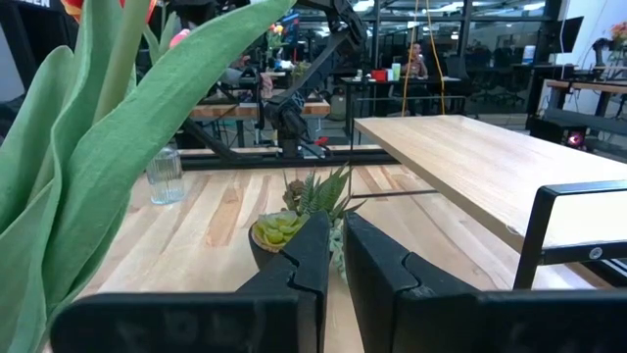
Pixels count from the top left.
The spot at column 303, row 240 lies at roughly 82 millimeters from the camera.
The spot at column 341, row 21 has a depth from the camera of 762 millimeters.
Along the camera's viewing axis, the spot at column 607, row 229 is 184 millimeters out.
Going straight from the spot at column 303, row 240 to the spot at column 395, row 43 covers 4151 millimeters.
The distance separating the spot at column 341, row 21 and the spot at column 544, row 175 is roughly 623 millimeters.
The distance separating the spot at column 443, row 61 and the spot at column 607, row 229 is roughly 4039 millimeters.
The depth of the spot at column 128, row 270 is 397 millimeters.
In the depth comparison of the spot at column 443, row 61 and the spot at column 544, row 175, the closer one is the spot at column 544, row 175.
